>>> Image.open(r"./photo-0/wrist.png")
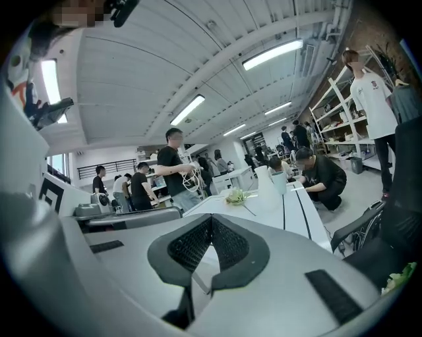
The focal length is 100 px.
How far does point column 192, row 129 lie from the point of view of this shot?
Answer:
Roughly 4.10 m.
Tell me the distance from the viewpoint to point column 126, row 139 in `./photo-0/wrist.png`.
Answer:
Roughly 2.72 m.
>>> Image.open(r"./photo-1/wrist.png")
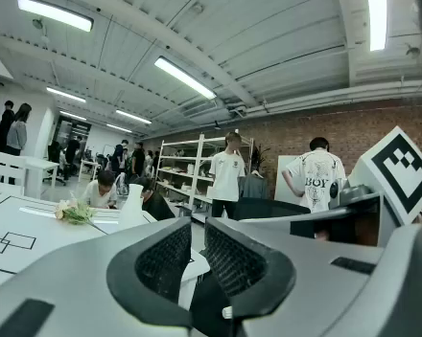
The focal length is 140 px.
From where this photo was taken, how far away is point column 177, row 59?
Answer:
Roughly 1.98 m.
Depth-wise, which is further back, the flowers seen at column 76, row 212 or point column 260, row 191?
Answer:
Point column 260, row 191.
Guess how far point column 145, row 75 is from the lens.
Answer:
Roughly 2.45 m.
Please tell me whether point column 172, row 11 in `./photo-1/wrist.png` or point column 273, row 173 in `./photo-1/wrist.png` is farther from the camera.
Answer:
Point column 273, row 173 in `./photo-1/wrist.png`.
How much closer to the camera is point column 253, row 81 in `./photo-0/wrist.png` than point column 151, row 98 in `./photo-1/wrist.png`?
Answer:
1.27 m.
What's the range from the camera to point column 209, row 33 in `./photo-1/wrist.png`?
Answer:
Roughly 1.41 m.
